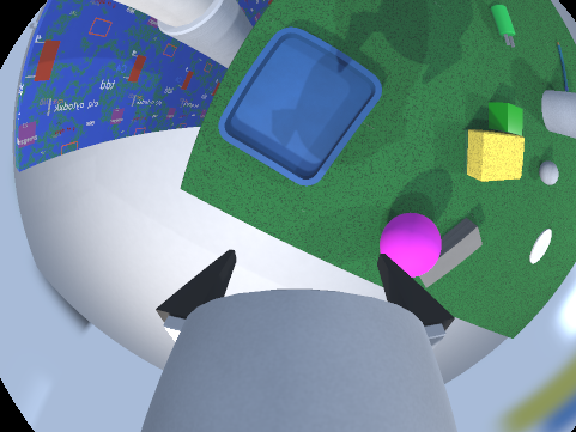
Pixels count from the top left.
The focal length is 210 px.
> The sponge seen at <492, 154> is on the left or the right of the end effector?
Right
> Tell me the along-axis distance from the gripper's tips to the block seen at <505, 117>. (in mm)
Approx. 107 millimeters
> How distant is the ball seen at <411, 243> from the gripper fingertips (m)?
Approx. 0.128 meters
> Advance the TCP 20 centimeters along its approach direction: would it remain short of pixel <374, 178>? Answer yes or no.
No
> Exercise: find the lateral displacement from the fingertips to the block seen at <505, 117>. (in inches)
9.4 inches to the right
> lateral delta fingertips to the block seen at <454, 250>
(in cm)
20.0 centimeters to the right
